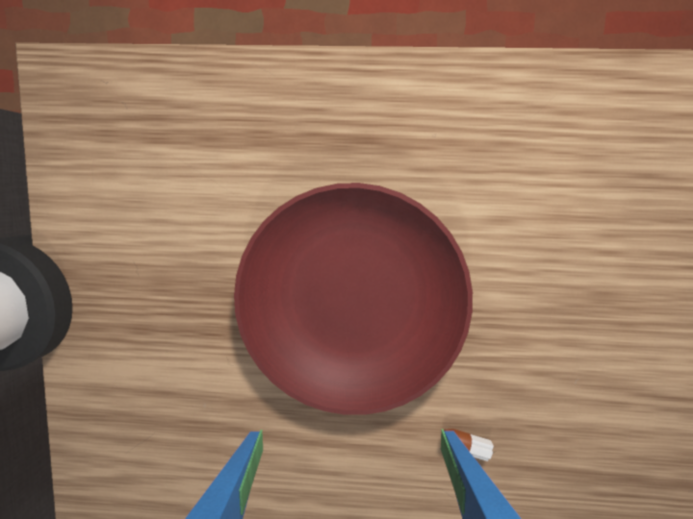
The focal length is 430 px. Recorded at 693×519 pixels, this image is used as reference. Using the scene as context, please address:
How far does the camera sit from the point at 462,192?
0.901ft

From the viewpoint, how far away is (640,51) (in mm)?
256

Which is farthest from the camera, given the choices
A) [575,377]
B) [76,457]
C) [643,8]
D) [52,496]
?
[643,8]

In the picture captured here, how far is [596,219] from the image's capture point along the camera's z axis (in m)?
0.272

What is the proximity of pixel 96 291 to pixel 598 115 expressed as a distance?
13.66 inches

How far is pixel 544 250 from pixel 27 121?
348mm

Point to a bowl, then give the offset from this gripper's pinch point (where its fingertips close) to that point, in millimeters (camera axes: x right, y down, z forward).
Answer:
[353,298], offset (3, -35, 139)

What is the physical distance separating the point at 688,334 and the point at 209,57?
0.354 m

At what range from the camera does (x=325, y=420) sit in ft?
1.000

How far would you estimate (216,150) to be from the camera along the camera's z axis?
280mm

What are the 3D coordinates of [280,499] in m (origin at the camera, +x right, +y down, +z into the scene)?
(-0.048, 0.176, 0.317)

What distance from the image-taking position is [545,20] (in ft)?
3.510

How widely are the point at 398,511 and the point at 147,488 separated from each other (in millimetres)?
187

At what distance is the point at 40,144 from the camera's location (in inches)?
11.31

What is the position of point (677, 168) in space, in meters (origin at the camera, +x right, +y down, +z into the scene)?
(0.202, -0.056, 0.264)

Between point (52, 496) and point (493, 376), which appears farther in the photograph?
point (52, 496)

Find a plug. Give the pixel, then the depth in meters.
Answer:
[475, 444], 0.289 meters

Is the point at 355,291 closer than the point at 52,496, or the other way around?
the point at 355,291

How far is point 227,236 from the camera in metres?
0.289
